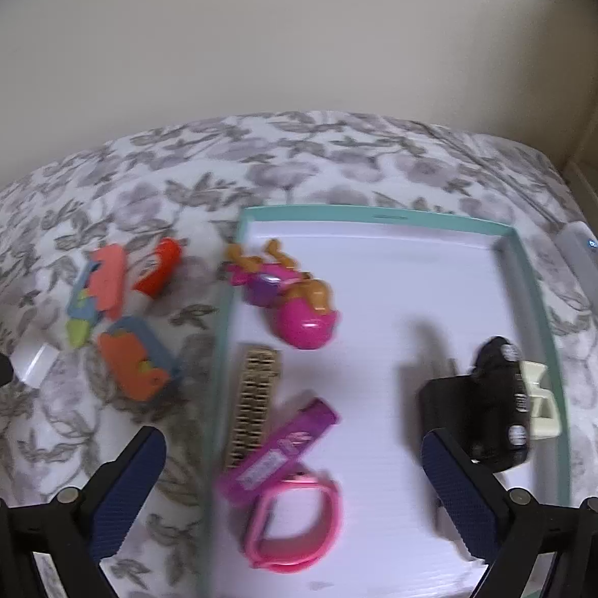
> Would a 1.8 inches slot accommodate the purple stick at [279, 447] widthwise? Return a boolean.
true
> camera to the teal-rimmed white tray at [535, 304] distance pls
Roughly 7.4 inches from the viewpoint.
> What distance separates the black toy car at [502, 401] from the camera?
Estimated at 5.1 inches.
